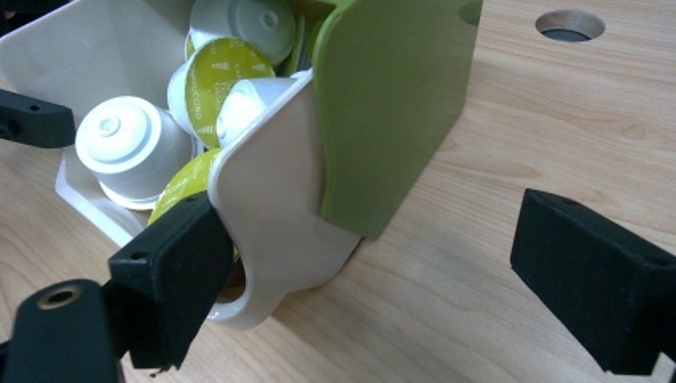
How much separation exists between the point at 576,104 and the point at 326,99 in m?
0.218

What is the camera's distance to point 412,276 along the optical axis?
17.6 centimetres

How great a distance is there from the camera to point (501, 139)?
0.221 m

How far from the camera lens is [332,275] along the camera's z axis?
17.5 centimetres

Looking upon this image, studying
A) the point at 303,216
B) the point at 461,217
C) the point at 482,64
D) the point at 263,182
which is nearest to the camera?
the point at 263,182

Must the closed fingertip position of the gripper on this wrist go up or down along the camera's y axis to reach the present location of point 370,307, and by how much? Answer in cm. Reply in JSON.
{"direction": "down", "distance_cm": 5.0}

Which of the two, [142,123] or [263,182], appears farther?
[142,123]

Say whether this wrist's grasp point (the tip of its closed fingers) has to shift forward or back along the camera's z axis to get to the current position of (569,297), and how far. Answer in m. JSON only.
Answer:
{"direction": "back", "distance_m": 0.036}

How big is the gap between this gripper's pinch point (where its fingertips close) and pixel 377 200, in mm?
52

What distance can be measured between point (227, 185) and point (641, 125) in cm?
25.3

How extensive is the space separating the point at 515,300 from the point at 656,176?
11.3cm

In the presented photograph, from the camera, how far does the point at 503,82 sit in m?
0.252

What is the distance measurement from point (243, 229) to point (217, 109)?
8.9cm

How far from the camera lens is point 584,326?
73 mm

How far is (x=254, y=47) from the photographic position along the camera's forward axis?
16.6 centimetres

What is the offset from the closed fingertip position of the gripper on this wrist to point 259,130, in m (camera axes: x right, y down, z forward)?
(-0.027, -0.020, -0.033)

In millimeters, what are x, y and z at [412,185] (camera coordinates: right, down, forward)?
(44, -3, 205)

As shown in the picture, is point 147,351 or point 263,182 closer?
point 147,351

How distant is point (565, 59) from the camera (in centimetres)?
25.7

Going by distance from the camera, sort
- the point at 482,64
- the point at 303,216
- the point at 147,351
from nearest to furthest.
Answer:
1. the point at 147,351
2. the point at 303,216
3. the point at 482,64

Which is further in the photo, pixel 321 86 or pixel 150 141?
pixel 150 141

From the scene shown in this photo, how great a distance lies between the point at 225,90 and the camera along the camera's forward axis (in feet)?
0.518

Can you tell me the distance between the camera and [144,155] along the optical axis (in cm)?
16.0

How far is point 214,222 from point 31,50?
7.15 inches

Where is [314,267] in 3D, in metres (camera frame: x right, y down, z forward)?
(-0.010, 0.033, 0.150)

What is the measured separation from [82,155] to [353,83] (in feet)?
0.445

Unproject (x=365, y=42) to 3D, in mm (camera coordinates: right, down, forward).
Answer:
(8, -43, 101)
